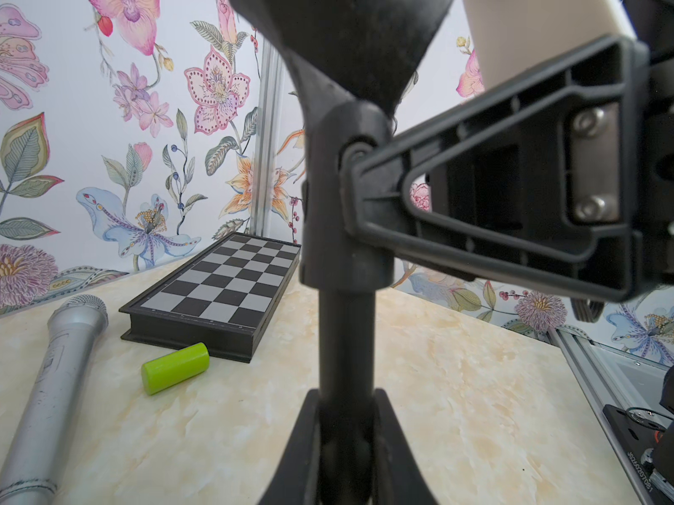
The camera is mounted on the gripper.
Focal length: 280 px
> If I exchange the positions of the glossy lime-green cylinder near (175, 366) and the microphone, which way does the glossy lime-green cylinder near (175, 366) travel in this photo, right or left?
Left
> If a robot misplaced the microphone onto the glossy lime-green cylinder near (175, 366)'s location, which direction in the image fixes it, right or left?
Left
